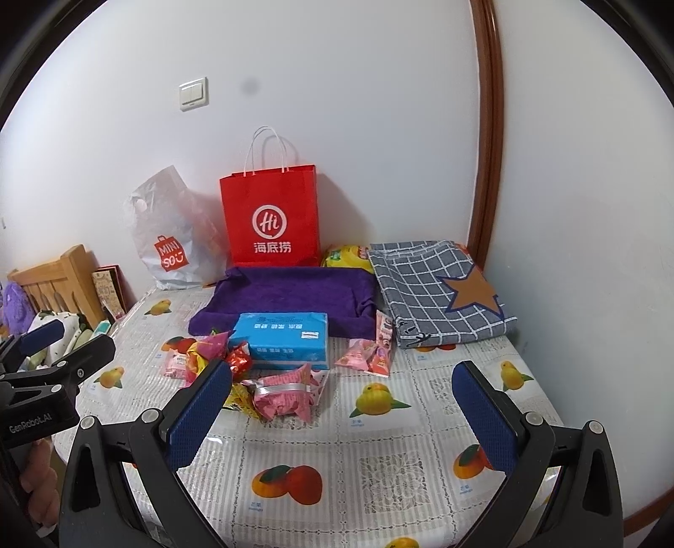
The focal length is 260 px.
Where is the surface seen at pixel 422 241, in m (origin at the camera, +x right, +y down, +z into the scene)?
(0.220, -0.124, 0.680)

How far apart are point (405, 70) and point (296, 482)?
0.84m

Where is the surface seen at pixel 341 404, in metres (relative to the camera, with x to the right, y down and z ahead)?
(0.000, 0.166, 0.338)

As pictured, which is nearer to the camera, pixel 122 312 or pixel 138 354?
pixel 138 354

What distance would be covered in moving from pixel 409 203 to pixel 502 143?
12.99 inches

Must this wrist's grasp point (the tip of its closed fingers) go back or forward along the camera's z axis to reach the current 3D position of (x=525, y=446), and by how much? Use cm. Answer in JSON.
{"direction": "back", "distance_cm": 7.8}

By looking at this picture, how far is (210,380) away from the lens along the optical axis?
0.09m

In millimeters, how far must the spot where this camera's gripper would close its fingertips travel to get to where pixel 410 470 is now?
233

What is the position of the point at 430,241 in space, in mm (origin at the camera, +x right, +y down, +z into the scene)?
(241, -124, 675)

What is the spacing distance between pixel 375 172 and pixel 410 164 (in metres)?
0.10

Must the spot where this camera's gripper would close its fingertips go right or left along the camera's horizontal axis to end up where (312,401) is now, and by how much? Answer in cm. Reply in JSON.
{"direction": "left", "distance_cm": 4.1}

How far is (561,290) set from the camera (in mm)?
398

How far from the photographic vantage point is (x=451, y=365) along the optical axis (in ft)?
1.30

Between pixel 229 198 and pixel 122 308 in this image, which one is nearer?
pixel 229 198

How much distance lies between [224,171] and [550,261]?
2.719 feet

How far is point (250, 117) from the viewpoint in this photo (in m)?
0.53

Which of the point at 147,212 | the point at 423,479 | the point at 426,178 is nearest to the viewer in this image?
the point at 423,479

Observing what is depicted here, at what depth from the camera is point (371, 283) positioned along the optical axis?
1.864 ft

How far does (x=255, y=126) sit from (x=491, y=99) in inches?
24.91

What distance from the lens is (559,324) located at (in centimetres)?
40.4

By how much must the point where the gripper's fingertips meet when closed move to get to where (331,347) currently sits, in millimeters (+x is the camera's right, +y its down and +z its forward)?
(-19, 69, 316)

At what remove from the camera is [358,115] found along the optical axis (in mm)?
548

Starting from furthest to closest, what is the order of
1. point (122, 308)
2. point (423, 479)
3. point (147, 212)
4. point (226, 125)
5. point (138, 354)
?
point (122, 308), point (226, 125), point (147, 212), point (138, 354), point (423, 479)

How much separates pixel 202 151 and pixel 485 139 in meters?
0.77

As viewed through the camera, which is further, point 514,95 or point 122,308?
point 122,308

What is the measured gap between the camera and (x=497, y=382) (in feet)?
1.13

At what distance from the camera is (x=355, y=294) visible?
0.56 meters
